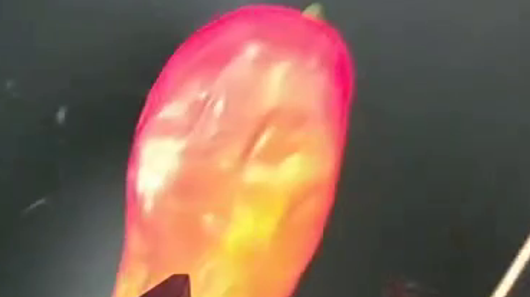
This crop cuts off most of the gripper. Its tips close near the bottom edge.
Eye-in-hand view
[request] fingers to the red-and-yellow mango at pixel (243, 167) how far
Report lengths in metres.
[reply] approx. 0.034 m
